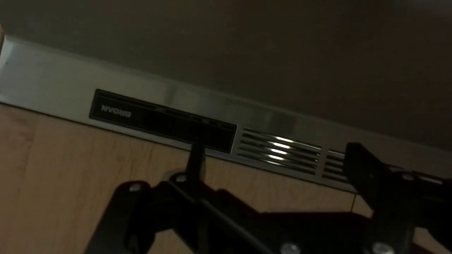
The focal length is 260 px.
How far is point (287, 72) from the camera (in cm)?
19.9
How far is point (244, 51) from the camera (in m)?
0.188
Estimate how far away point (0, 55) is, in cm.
25.2
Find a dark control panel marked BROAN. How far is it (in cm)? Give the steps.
Pixel: (162, 119)
Edge pixels: (92, 103), (233, 139)
Span in the image = sqrt((233 - 92)^2 + (139 - 103)^2) = 146 px
True span: about 14.5 cm
Depth = focal length * true span / span in the image = 260 * 14.5 / 146 = 25.8 cm
